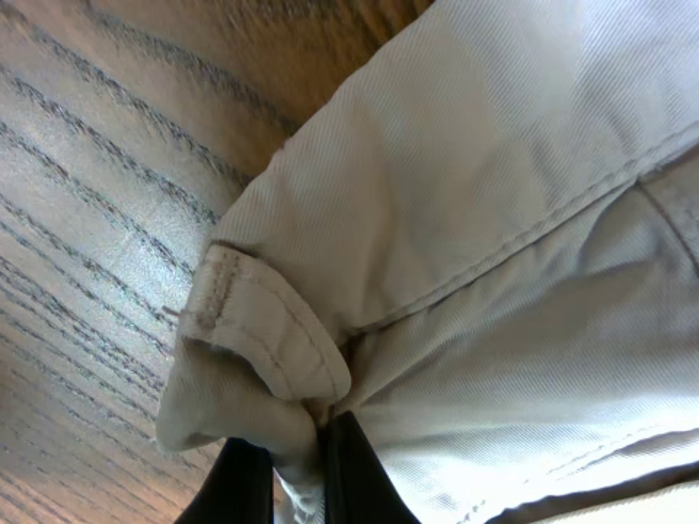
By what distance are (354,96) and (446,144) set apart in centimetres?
1.6

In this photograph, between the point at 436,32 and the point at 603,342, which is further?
the point at 603,342

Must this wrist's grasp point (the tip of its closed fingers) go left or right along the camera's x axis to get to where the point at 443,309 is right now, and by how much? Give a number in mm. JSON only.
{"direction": "right", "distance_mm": 26}

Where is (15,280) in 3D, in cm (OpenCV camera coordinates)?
(-6.3, 0.3, 8.4)

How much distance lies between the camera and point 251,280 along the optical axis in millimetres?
83

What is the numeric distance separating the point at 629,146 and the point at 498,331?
0.126 feet

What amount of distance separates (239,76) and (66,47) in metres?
0.03

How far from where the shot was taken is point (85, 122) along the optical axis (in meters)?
0.07

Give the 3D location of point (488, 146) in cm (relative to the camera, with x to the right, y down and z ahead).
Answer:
(2.2, -1.8, 7.7)

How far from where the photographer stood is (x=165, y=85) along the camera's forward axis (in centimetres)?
7.1

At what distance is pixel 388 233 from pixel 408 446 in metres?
0.05

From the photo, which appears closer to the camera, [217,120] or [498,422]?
[217,120]

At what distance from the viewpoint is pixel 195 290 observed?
84mm

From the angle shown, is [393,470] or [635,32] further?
[393,470]

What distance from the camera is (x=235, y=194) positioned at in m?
0.08

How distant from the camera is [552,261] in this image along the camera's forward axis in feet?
0.29

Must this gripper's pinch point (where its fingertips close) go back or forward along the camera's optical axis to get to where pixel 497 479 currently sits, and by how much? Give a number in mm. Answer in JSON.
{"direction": "forward", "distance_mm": 19}

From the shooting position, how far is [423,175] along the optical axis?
0.08 metres

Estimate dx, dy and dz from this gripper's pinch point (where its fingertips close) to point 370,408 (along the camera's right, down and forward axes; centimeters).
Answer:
(1.3, -0.4, 0.3)

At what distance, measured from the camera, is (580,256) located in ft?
0.29

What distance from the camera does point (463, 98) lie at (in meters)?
0.07

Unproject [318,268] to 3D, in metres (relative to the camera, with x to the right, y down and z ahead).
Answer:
(-0.006, 0.001, 0.084)

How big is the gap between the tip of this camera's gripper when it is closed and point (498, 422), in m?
0.04

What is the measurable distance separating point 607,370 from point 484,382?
0.080ft
